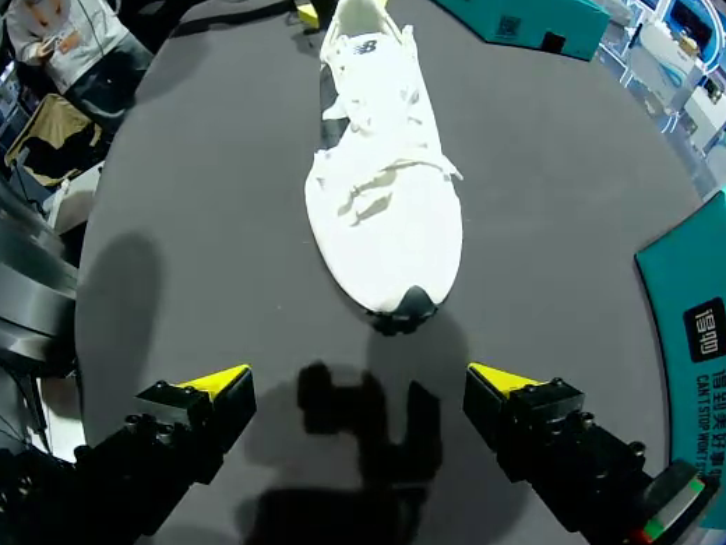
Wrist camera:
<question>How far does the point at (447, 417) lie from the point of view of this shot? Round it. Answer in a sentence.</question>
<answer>The camera is 18 cm from the point at (447, 417).</answer>
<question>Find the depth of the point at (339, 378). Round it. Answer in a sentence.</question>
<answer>That's 20 cm.</answer>
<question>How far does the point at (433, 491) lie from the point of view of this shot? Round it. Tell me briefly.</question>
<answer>Maybe 17 cm.</answer>
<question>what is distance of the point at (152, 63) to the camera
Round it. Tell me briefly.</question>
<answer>Estimated at 38 cm.</answer>
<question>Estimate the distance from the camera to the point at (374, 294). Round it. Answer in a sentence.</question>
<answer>That's 17 cm.</answer>
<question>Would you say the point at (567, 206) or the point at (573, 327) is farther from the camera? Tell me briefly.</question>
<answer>The point at (567, 206), by depth.</answer>
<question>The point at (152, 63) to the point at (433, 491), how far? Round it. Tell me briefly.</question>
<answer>Best guess: 79 cm.</answer>
